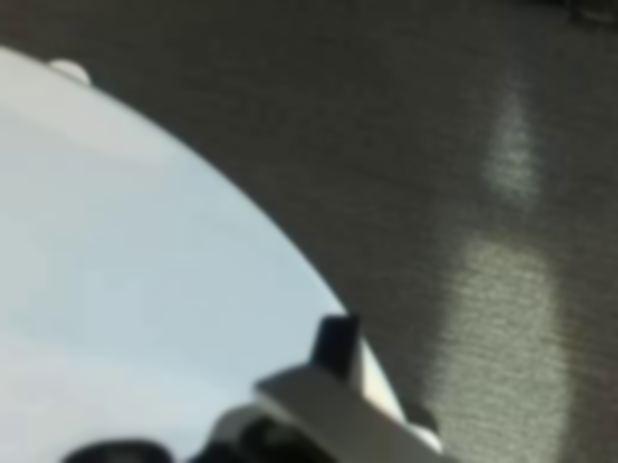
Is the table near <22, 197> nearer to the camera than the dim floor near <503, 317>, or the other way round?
the table
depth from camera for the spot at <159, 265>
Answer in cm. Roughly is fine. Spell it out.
sixty-six centimetres
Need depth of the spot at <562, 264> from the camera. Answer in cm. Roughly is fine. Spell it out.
one hundred thirty-three centimetres
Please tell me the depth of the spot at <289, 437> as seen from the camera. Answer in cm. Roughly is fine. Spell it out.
eleven centimetres
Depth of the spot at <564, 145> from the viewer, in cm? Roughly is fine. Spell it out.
one hundred thirty centimetres
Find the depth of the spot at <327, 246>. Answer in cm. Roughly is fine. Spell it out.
one hundred forty centimetres
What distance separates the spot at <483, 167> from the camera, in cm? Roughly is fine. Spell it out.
one hundred thirty-three centimetres
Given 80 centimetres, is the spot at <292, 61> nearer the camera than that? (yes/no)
no
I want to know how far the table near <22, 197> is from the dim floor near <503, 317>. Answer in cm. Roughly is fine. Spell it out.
eighty-seven centimetres
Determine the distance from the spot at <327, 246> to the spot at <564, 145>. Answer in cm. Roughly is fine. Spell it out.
forty centimetres
